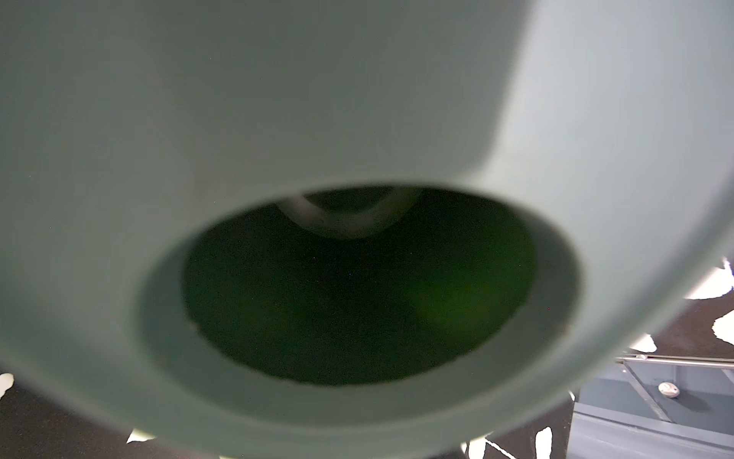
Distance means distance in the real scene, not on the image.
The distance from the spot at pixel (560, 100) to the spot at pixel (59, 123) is 3.0 inches.
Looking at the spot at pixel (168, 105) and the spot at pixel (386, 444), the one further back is the spot at pixel (386, 444).
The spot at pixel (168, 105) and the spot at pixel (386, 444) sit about 3.0 inches from each other.
